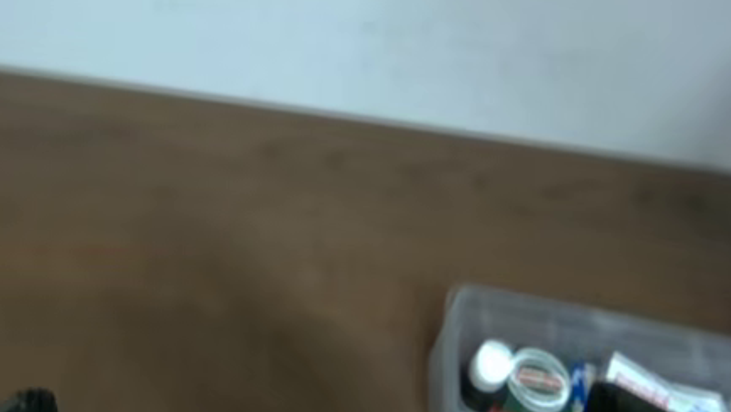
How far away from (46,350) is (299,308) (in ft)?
0.83

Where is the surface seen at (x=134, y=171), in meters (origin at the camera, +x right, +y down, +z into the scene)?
(-0.292, -0.044, 0.666)

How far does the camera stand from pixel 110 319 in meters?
0.53

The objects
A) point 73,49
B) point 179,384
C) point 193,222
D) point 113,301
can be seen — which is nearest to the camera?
point 179,384

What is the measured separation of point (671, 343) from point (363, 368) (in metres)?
0.29

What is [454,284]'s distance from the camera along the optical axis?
64.1cm

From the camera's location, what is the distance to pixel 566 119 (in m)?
0.82

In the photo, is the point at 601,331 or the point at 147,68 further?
the point at 147,68

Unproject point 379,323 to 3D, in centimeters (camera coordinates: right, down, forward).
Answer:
(1.3, 12.5, 58.6)

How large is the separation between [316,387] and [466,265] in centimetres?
24.2

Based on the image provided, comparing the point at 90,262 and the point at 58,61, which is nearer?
the point at 90,262

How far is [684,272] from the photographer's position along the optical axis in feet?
2.38

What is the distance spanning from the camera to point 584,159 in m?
0.85

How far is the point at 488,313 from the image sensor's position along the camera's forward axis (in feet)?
1.75

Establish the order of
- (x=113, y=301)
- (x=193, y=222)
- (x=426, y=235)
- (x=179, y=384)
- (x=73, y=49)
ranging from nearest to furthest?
(x=179, y=384) → (x=113, y=301) → (x=193, y=222) → (x=426, y=235) → (x=73, y=49)

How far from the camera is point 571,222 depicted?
751 millimetres

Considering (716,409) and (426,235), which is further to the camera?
(426,235)

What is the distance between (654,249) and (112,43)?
774mm

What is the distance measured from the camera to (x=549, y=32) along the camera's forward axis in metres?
0.73

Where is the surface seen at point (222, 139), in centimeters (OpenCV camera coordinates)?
(-19.7, -9.1, 73.4)

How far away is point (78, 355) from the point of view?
49.5 centimetres

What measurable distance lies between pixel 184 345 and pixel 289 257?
0.510ft

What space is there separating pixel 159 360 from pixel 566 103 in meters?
0.63
